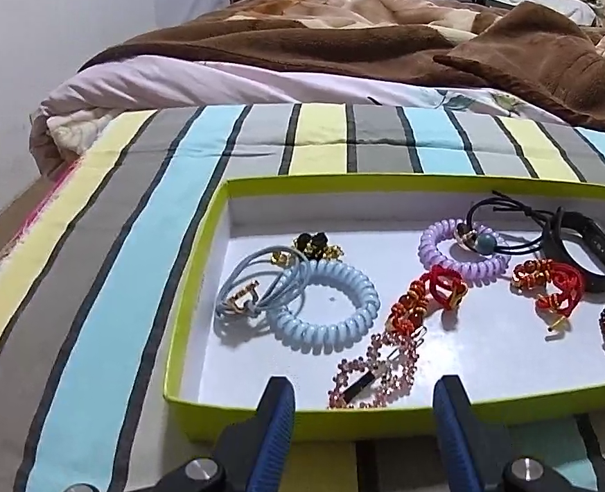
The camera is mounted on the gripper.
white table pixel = Not found
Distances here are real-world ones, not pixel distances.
Euclidean distance the spot at <341, 147> to the spot at <543, 41> = 57 cm
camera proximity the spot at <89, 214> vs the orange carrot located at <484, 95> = Not visible
the spot at <398, 271> depth from viewpoint = 23 cm
pixel of the black wristband = <587, 248>
striped cloth (x, y) = <91, 286>
